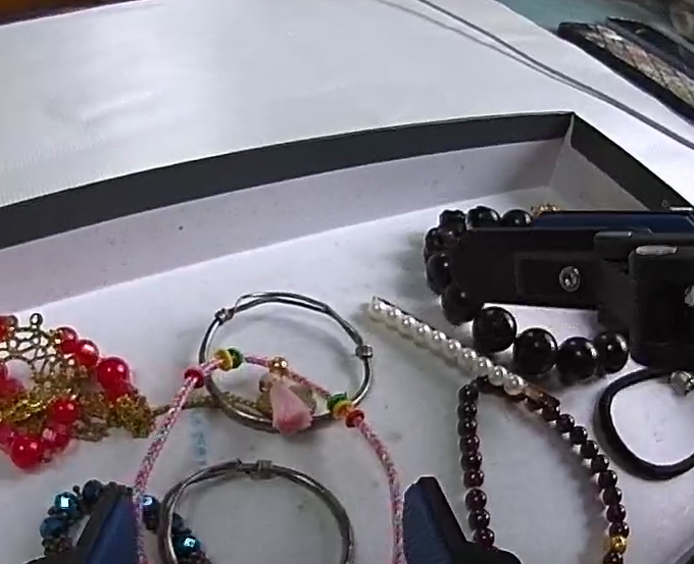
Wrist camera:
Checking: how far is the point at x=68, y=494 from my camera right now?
5.3 in

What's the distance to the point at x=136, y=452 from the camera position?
6.1 in

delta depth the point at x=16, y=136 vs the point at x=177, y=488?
4.9 in

